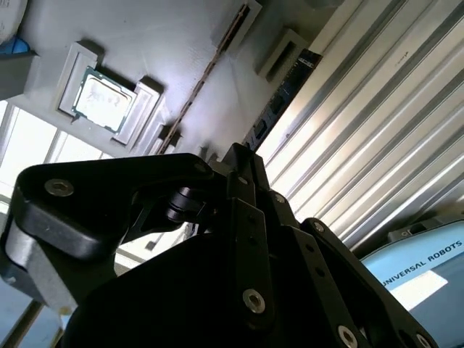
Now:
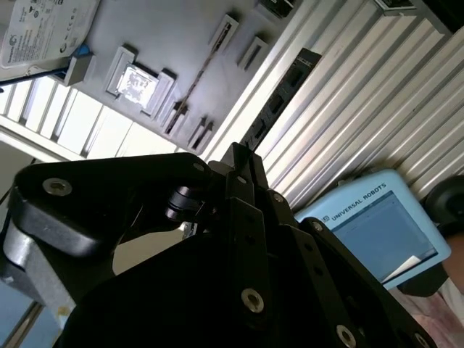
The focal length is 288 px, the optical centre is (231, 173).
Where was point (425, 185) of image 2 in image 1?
out of view
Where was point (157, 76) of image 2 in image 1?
[134, 88]
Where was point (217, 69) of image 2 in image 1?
[226, 80]
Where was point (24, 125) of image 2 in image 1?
out of view
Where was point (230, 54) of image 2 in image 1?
[246, 57]
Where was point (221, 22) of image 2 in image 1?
[234, 4]
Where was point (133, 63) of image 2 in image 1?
[96, 69]
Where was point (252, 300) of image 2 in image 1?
on the gripper
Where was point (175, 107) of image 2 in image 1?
[161, 134]
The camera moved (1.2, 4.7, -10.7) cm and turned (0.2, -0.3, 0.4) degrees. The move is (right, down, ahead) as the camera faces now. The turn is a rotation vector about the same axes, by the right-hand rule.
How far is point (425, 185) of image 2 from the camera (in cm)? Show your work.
Match in image 1: out of view, so can't triangulate
Depth by eye: about 40.3 cm
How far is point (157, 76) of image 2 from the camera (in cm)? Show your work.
Match in image 1: (134, 88)
Lens distortion: small
Without the rotation = (134, 88) rotated by (-0.2, 0.3, -0.4) degrees = (135, 90)
Disparity in x = 135 - 157 = -22 px
Pixels from centre = 135 - 231 = -96 px
Depth = (focal length * move right - pixels from centre * move ahead) / disparity = (288 * 1.2 - (-96) * (-10.7)) / (-22) = (345.6 - 1027.2) / (-22) = -681.6 / (-22) = 31.0 cm
